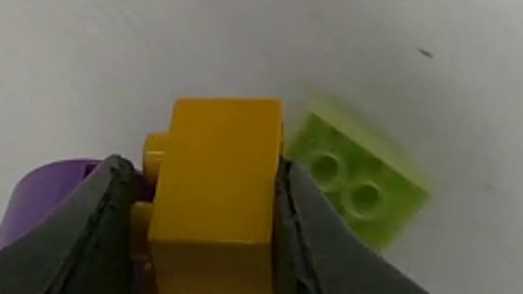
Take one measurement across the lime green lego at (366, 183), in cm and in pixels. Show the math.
Physical size ≈ 4.6 cm
Endpoints: (304, 121), (405, 222)
Size in the image = sqrt((405 - 304)^2 + (222 - 121)^2) = 143 px
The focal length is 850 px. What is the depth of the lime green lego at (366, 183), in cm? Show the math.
Depth = focal length * physical size / size in the image = 850 * 4.6 / 143 = 27.3 cm
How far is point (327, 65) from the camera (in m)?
0.281
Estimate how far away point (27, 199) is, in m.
0.162
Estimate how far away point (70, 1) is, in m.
0.289
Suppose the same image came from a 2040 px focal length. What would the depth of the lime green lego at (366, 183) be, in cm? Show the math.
Depth = focal length * physical size / size in the image = 2040 * 4.6 / 143 = 65.6 cm
